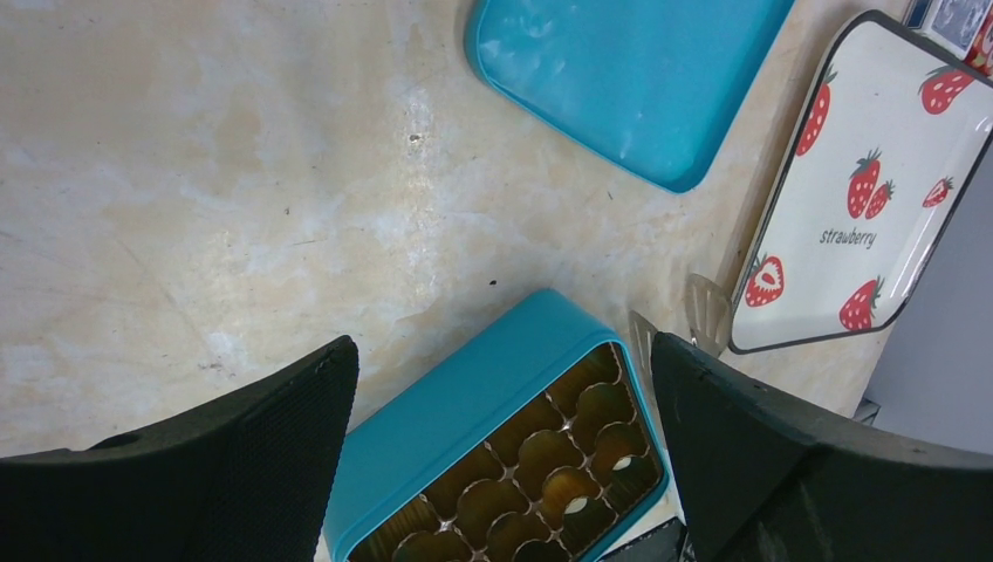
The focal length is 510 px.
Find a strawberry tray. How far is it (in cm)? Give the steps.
Pixel: (891, 135)
Endpoints: (784, 345), (934, 45)
Apparent span = √((934 - 784)² + (345 - 45)²) = 335 px
True span ≈ 27.3 cm
Depth = focal length × true span / apparent span = 510 × 27.3 / 335 = 41.6 cm
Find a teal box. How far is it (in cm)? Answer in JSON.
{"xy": [501, 467], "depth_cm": 27.4}
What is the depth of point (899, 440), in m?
0.075
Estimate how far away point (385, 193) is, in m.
0.233
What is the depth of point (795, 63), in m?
0.344
